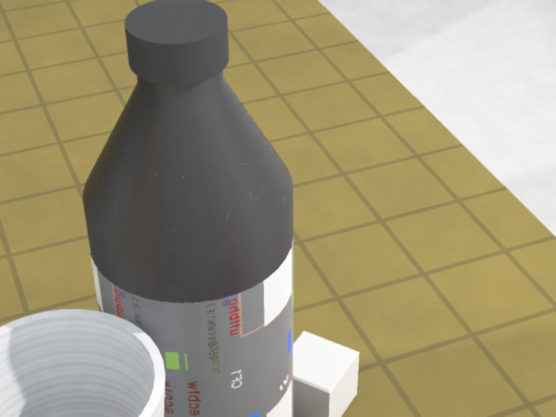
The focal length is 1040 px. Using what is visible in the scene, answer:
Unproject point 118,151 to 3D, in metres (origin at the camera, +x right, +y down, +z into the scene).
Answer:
(-0.049, -0.017, 0.316)

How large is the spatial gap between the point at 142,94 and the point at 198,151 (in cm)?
2.4

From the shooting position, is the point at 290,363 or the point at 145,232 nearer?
the point at 145,232

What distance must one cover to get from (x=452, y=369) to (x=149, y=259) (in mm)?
197

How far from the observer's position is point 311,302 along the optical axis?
1.633 feet

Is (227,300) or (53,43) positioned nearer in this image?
(227,300)

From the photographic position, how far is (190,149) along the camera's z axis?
1.005 feet

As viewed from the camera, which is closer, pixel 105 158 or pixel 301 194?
pixel 105 158

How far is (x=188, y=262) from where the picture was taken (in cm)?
31.3

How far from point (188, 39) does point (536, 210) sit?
1466 millimetres

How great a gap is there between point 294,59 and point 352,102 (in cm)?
6.7

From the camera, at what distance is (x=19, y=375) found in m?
0.341

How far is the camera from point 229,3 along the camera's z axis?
759 millimetres

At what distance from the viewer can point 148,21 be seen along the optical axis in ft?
0.988

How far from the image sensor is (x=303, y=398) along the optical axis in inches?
16.78

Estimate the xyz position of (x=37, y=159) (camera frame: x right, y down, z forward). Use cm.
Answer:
(-13.9, -2.8, 59.8)

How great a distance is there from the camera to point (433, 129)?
24.42 inches
